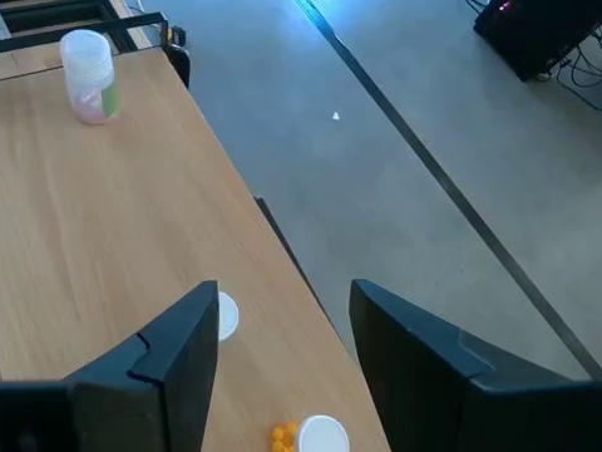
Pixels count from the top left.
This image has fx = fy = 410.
Q: Would a 3 inches slot accommodate the bottle at (87, 60) widthwise? Reply YES or NO.
A: YES
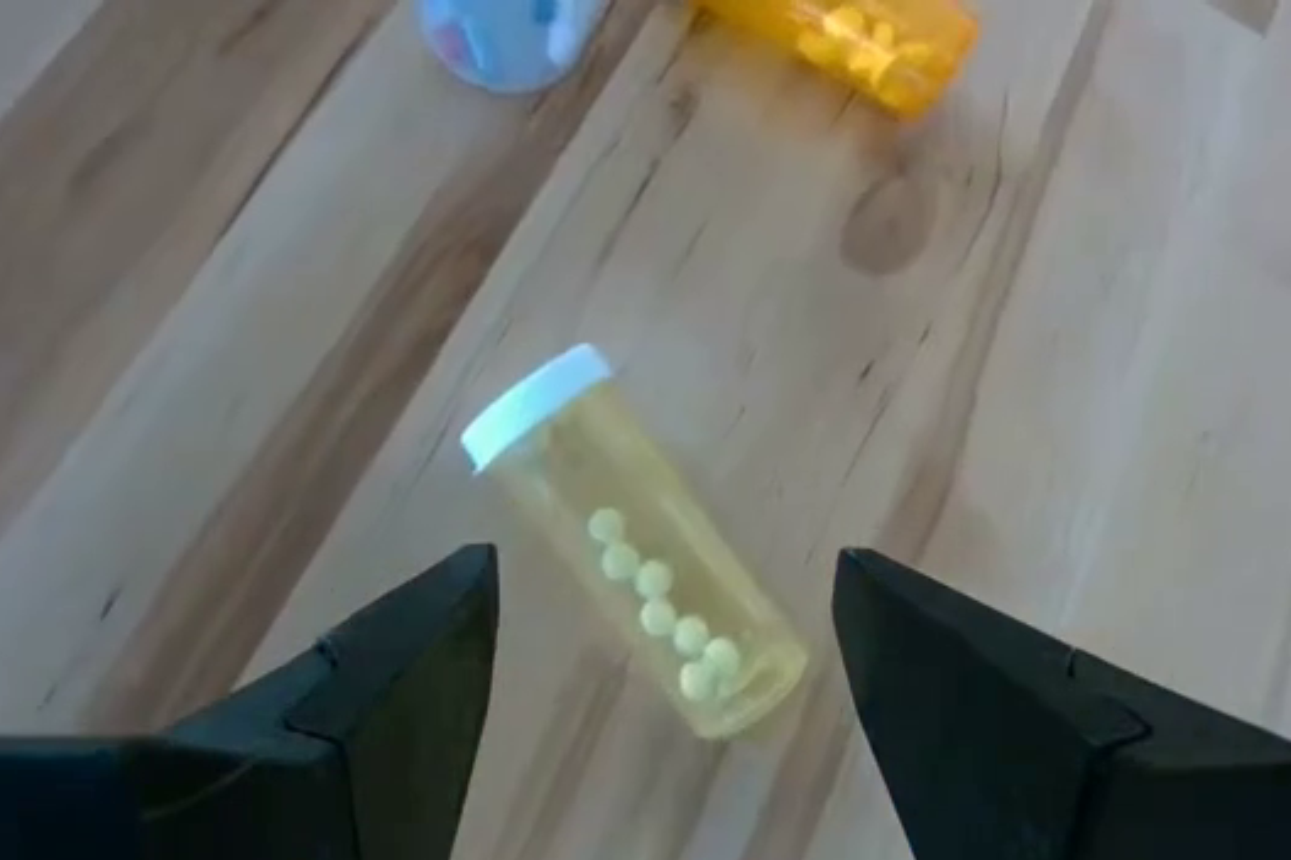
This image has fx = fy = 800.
Q: Would a 2.3 inches slot accommodate the pale yellow bottle at (559, 442) widthwise? Reply YES or NO.
A: YES
